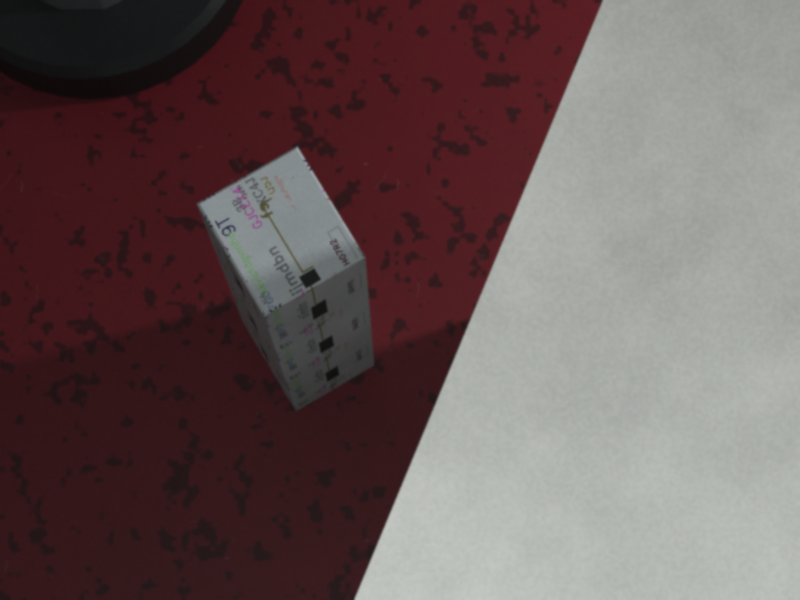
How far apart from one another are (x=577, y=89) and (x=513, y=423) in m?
0.07

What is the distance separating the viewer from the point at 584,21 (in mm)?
849

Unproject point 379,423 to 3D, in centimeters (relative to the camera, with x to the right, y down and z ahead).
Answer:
(-0.9, 5.4, 80.7)

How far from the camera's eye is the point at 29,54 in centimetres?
80.9

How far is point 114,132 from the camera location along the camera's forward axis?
838mm

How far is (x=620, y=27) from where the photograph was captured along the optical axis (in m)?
0.36

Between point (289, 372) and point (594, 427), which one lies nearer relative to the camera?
point (594, 427)

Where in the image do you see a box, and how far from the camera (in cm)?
(293, 276), 62.6 cm

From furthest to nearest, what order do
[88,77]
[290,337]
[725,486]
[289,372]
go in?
[88,77]
[289,372]
[290,337]
[725,486]

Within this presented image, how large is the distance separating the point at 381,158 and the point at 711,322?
0.50 m

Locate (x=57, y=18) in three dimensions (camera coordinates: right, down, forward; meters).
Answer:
(-0.150, -0.123, 0.813)

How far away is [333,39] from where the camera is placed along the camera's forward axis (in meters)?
0.85

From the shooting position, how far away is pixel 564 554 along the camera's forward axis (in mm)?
337

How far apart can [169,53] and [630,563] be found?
0.52m

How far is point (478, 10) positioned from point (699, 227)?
1.685 ft

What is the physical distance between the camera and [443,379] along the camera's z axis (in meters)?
0.81

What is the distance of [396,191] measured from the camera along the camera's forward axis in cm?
83.1

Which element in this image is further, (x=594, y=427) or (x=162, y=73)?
(x=162, y=73)
